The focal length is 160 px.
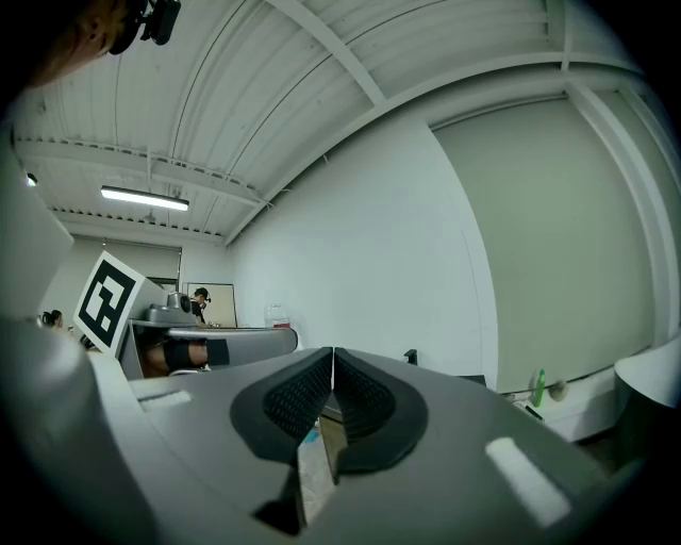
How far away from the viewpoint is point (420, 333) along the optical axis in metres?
0.896

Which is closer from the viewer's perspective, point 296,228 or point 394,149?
point 394,149

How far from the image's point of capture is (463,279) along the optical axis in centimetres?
78.0

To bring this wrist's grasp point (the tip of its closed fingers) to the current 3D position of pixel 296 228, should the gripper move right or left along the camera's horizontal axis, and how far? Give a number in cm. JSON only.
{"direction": "left", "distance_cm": 49.9}

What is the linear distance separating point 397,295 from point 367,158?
119.8 cm

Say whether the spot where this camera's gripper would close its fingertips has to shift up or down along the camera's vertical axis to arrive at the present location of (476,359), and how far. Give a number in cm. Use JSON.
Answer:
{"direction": "down", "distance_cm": 45.3}

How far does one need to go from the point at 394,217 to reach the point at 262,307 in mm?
2082

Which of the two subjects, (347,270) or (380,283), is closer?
(380,283)

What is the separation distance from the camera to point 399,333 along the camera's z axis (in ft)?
3.221

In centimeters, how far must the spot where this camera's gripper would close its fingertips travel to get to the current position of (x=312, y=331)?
150.7

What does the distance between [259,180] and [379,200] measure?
1752 mm

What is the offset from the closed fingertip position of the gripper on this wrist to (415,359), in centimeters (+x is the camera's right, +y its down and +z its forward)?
(45.5, 48.0, 72.5)

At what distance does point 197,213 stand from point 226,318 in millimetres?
2124

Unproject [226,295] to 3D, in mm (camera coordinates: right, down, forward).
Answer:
(-2430, 546, 2985)

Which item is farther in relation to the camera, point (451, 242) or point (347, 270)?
point (347, 270)

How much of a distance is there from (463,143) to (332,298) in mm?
1731

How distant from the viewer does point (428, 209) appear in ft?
3.051

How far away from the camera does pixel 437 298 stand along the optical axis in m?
0.860

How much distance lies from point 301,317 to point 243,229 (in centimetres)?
258.5

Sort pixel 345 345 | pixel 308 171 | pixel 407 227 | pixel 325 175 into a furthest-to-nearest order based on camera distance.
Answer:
pixel 308 171 > pixel 325 175 > pixel 345 345 > pixel 407 227

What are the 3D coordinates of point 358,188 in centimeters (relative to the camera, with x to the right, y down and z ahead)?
(15.4, -69.5, 129.0)

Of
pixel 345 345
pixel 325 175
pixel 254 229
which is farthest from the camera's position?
pixel 254 229

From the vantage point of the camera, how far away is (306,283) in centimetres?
158.7

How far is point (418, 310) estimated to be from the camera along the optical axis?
923mm

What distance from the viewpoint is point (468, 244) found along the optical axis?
2.529 ft

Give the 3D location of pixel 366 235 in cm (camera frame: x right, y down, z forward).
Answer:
(20.3, -26.1, 120.5)

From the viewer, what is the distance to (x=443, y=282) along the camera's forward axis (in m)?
0.850
